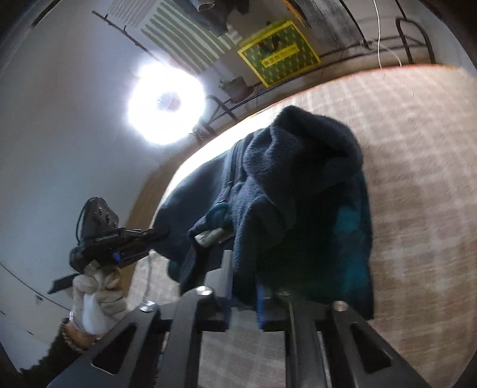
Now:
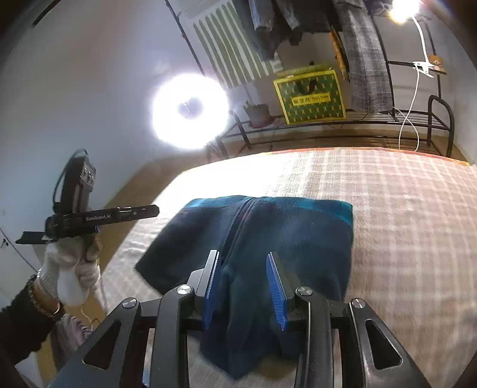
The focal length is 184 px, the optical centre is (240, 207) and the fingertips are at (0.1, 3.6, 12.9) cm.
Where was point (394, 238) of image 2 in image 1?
[405, 147]
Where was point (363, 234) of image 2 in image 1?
[371, 151]
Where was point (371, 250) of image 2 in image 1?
[385, 165]
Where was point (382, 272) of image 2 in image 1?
[407, 185]
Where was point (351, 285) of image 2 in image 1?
[374, 210]
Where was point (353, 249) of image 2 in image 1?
[366, 170]
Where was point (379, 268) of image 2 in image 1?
[402, 181]
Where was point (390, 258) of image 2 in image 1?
[410, 168]
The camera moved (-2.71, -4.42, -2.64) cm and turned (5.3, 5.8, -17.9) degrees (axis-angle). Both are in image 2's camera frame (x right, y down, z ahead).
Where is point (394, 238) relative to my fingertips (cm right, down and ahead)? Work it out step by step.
Same point in image 1: (405, 147)
Lens distortion: too large to triangulate
Depth by eye ≈ 20.8 cm
Right of the camera ≈ 24.0 cm
Down from the camera ≈ 4.9 cm
From the fingertips = (right, down, depth) - fingertips = (24.0, 4.9, 20.8) - (0.1, 3.6, 12.9) = (23.9, 1.3, 7.9) cm
Is that point where the fingertips would close? no
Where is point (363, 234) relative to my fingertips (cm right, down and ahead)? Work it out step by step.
Same point in image 1: (371, 151)
Lens distortion: too large to triangulate
Depth by eye ≈ 24.1 cm
Right of the camera ≈ 19.6 cm
Down from the camera ≈ 4.3 cm
From the fingertips = (right, down, depth) - fingertips = (19.6, 4.3, 24.1) - (0.1, 3.6, 12.9) = (19.5, 0.7, 11.2) cm
Is that point where the fingertips would close? no
